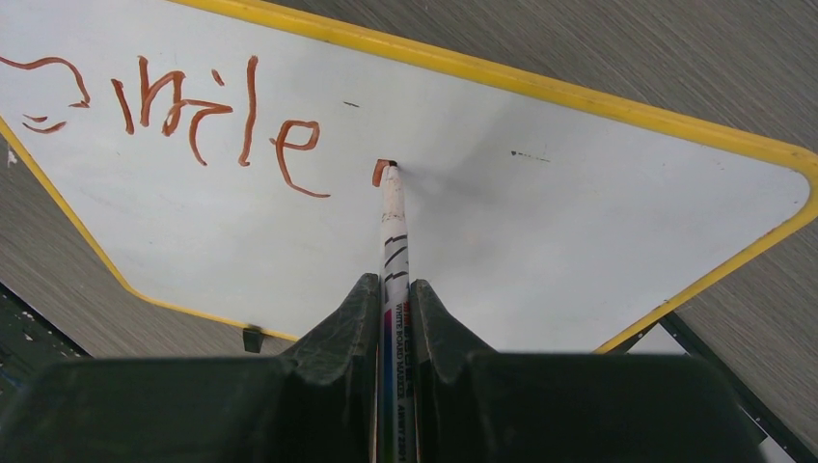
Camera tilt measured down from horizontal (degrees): 86
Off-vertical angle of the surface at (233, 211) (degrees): 40
